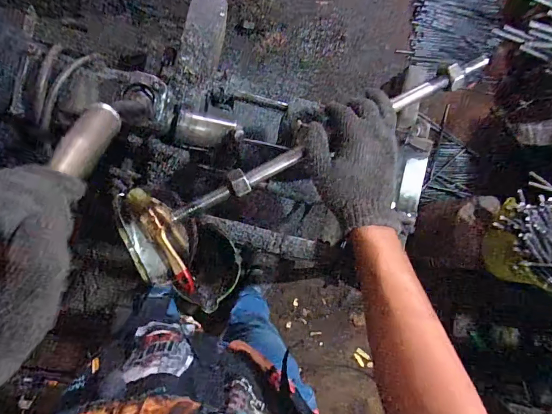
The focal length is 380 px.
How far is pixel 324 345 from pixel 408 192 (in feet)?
2.823

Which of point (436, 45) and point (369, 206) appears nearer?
point (369, 206)

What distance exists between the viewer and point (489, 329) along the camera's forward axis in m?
1.328

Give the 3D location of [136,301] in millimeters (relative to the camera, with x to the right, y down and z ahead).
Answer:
(-206, 141, 568)

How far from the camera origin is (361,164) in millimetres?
411

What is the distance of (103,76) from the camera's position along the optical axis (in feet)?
1.629

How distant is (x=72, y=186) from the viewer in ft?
0.846

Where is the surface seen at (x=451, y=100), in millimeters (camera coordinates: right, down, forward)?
(702, -424, 1530)

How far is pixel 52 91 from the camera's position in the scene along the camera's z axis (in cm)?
47.3

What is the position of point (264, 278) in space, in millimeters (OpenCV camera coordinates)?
(-36, 232, 1244)

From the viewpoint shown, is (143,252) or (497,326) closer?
(143,252)

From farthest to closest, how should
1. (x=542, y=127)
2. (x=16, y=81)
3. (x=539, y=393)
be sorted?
1. (x=542, y=127)
2. (x=539, y=393)
3. (x=16, y=81)

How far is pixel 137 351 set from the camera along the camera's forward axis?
1.500 feet

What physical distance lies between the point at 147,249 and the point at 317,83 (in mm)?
1005

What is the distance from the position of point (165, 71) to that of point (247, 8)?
0.865m

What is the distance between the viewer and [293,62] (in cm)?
137.4

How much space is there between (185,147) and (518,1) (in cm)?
139.8

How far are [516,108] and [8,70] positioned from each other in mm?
1545

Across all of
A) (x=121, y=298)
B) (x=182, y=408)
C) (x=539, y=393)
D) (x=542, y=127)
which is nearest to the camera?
(x=182, y=408)

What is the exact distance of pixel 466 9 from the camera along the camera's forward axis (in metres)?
1.396

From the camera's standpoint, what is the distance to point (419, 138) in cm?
67.7

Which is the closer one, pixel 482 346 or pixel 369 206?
pixel 369 206

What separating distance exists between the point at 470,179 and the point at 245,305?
0.982 meters
